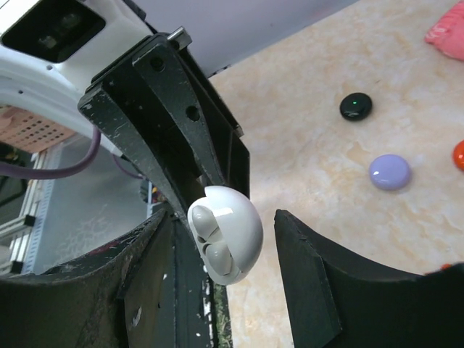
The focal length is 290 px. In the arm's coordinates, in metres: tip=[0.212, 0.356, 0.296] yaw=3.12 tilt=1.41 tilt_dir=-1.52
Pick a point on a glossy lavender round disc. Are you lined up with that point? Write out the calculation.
Glossy lavender round disc: at (390, 173)
Spot straight below the gripper: (224, 214)
Offset right in the picture ~ 0.118 m
Offset up in the picture ~ 0.132 m
Picture right, in the arm's axes = (cos(yaw), sin(yaw)) = (cos(3.12), sin(3.12)) = (-1.000, 0.022)
Picture up, in the arm's axes = (-sin(yaw), cos(yaw)) = (-0.022, -1.000)
Move = offset right * picture right + offset up * picture up = 0.118 * (-1.000, 0.022) + 0.132 * (-0.022, -1.000) = (-0.121, -0.129) m
Goal = tip + move = (0.212, 0.356) + (-0.121, -0.129) = (0.091, 0.227) m
Length of the move = sqrt((-0.121)**2 + (-0.129)**2) = 0.177 m
Lined up (within 0.02 m)? 0.177 >= 0.02, so no
